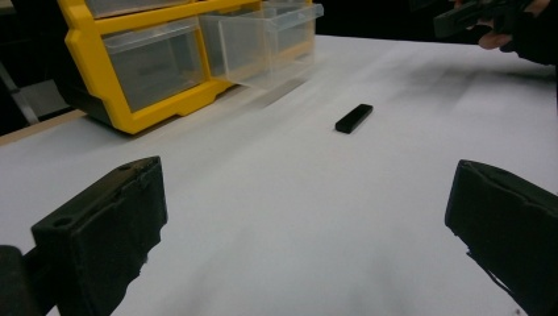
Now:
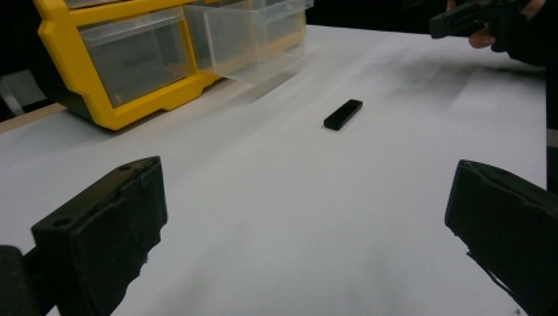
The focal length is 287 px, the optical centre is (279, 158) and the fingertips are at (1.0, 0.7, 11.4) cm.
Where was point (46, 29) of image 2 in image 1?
[73, 37]
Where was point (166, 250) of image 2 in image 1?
[170, 254]
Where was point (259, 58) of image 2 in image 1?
[271, 65]
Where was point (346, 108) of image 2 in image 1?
[357, 112]
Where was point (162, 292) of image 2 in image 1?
[168, 294]
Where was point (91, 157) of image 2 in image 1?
[109, 160]
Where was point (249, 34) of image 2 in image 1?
[261, 42]
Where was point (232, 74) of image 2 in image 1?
[245, 80]
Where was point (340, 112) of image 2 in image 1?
[351, 116]
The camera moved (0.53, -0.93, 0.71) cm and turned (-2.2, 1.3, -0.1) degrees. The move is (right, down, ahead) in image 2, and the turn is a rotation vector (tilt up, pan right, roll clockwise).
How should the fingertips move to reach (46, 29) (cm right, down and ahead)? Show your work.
Same point in image 1: (73, 37)
Lens distortion: small
Corrected for the turn = (73, 37) rotated by (2.2, -1.3, 0.1) degrees = (59, 21)
Parallax in x = 59 - 46 = 13 px
Pixels from centre = 59 - 279 = -220 px
Depth = (focal length * move right - pixels from centre * move ahead) / parallax = (287 * 0.53 - (-220) * 0.71) / 13 = (152.11 - (-156.2)) / 13 = 308.31 / 13 = 23.7 cm
Right of the camera: about -19.4 cm
Down from the camera: about -10.8 cm
Offset = (right, down, depth) - fingertips = (-19.4, -10.8, 23.7) - (1.0, 0.7, 11.4) = (-20.4, -11.5, 12.3) cm
Would the fingertips close on that exact spot? no
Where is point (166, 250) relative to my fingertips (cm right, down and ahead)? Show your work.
Same point in image 1: (170, 254)
Lens distortion: too large to triangulate
Depth by eye: about 18.4 cm
Right of the camera = (x - centre x) * depth / focal length = (166 - 279) * 18.4 / 287 = -7.2 cm
Down from the camera = (y - centre y) * depth / focal length = (250 - 158) * 18.4 / 287 = 5.9 cm
Offset = (right, down, depth) - fingertips = (-7.2, 5.9, 18.4) - (1.0, 0.7, 11.4) = (-8.2, 5.2, 7.0) cm
Would the fingertips close on that exact spot? no
